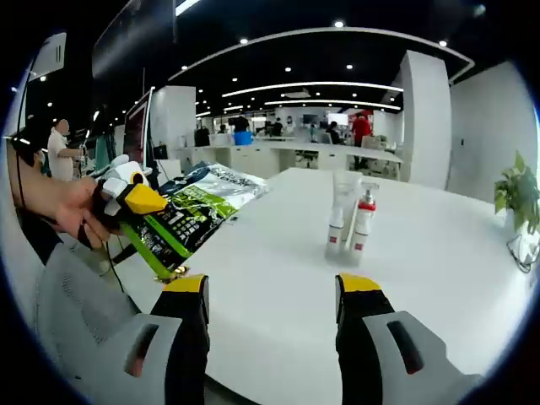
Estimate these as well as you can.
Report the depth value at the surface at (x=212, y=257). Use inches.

14.7

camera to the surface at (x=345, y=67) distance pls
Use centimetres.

306.2

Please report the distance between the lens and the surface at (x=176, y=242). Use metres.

0.122

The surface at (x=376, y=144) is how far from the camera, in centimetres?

332.5

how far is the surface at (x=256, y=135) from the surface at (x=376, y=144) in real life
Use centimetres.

350.9

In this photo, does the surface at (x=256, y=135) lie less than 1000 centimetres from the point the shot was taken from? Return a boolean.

true

